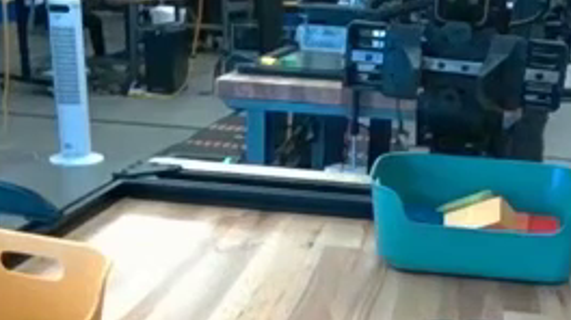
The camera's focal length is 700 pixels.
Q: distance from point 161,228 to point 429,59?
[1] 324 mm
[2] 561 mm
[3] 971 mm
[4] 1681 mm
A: 1
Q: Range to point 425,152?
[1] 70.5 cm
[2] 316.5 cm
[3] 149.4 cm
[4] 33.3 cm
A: 1
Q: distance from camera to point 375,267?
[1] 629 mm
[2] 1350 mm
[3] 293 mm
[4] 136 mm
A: 1
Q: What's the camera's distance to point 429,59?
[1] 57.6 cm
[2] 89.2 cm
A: 1
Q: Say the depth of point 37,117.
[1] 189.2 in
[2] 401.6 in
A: 1
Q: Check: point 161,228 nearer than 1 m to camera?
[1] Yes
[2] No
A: 1
